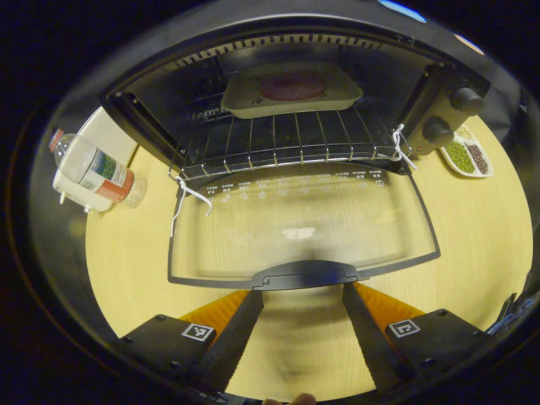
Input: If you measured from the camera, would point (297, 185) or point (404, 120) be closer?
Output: point (404, 120)
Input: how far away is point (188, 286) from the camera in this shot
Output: 0.189m
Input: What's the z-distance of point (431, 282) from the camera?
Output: 0.127m
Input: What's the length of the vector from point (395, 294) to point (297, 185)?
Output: 0.185m
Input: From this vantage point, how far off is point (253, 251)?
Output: 0.183m
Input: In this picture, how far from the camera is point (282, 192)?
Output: 0.204m
